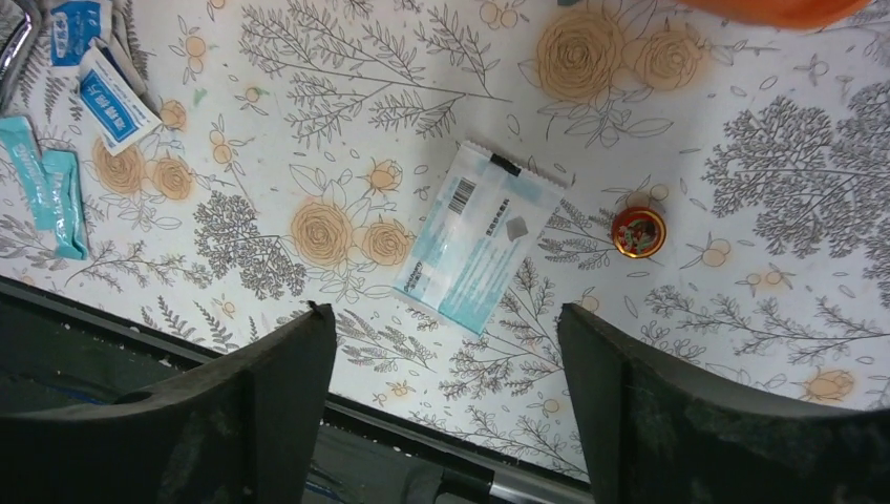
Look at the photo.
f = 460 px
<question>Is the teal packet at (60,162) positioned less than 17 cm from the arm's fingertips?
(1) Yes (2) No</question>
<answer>2</answer>
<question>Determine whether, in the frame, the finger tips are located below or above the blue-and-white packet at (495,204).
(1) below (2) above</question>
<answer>1</answer>
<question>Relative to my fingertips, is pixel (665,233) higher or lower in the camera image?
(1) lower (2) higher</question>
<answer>2</answer>
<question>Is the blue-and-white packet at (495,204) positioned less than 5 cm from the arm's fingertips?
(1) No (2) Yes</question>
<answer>1</answer>
